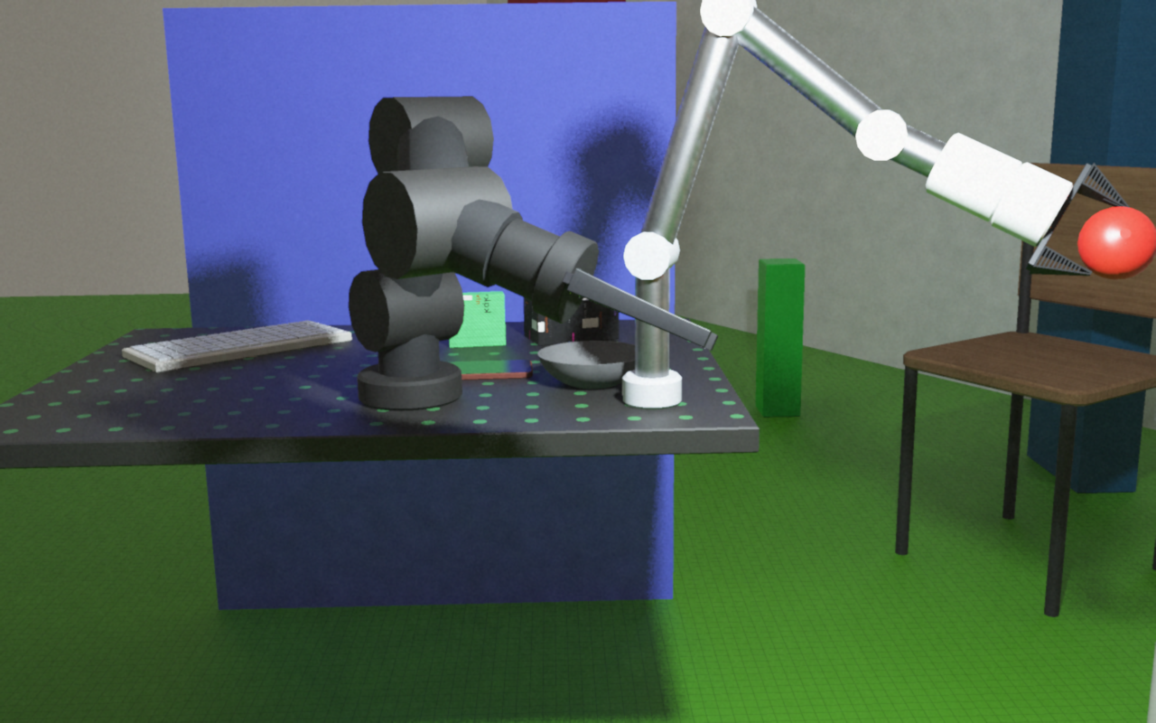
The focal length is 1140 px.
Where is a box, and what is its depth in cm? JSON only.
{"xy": [481, 321], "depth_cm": 167.8}
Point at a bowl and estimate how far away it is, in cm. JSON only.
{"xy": [589, 356], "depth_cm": 151.5}
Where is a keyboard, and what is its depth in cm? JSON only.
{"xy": [233, 345], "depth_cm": 164.5}
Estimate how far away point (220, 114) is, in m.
2.10
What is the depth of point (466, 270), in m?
1.02
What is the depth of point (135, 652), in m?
2.15
